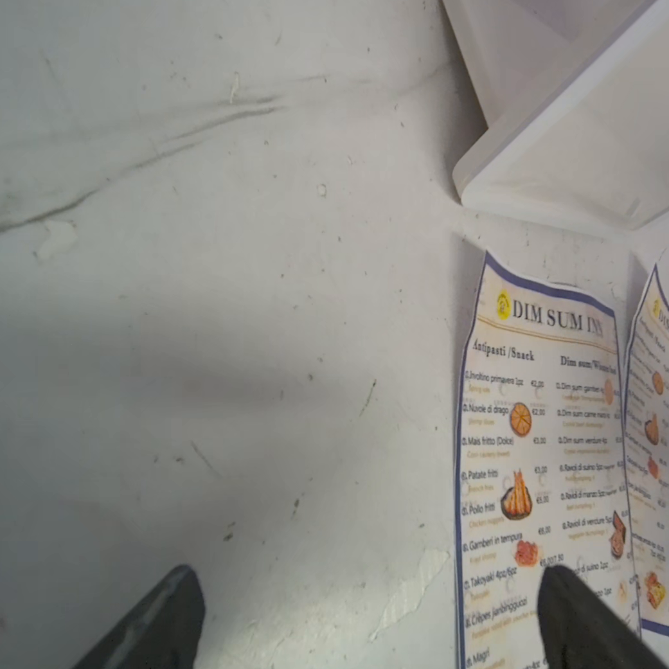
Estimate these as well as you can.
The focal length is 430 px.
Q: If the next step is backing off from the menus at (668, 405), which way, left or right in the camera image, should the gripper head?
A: Left
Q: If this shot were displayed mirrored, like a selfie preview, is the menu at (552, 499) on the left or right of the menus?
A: Right
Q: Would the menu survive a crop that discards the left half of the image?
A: Yes
